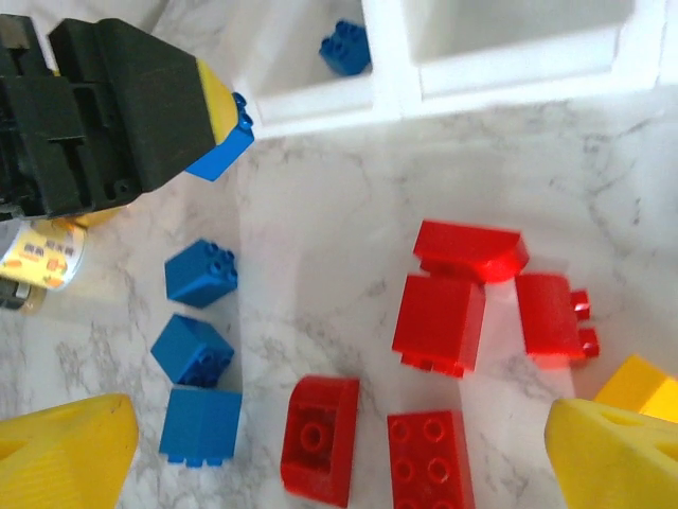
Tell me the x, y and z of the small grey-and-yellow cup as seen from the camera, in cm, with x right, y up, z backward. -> (-29.0, -0.7, -40.5)
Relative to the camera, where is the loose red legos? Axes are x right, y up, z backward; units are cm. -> (4.5, -3.0, -18.7)
